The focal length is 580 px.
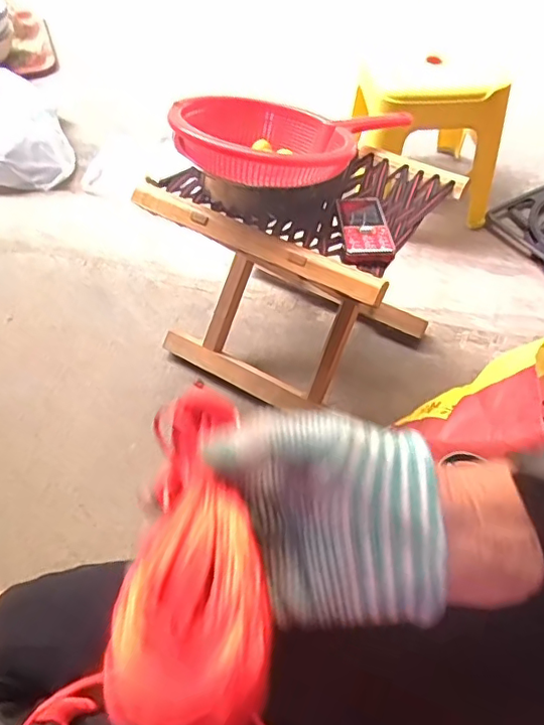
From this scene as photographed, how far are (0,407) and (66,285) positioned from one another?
0.862 ft

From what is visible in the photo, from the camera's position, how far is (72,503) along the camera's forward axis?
0.788 meters

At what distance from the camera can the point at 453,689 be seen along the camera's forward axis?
13.62 inches

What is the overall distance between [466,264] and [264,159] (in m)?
0.626

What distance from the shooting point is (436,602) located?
251mm

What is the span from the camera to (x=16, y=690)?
0.411 metres

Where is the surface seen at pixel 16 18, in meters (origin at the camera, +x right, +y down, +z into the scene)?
(-0.786, -1.059, 1.781)

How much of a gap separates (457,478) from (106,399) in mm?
710

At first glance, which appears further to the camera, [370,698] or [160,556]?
[370,698]

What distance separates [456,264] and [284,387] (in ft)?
1.527

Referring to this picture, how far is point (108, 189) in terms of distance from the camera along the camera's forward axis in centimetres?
125.6

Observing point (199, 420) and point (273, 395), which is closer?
point (199, 420)

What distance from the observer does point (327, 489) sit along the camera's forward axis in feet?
0.840

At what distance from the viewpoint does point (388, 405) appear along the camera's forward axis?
87.4 centimetres

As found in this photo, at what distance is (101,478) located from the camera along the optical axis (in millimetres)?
816

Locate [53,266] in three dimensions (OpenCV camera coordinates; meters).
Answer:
(-0.401, -0.177, 1.064)

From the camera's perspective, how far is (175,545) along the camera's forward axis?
0.745 ft

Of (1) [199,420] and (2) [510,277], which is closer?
(1) [199,420]

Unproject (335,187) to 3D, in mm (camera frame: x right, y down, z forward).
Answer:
(80, -219, 724)

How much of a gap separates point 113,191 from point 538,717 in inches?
47.33

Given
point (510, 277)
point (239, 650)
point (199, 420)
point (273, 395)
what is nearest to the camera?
point (239, 650)

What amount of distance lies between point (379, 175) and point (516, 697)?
619mm

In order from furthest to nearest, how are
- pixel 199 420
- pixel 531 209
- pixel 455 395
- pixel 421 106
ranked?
pixel 531 209, pixel 421 106, pixel 455 395, pixel 199 420
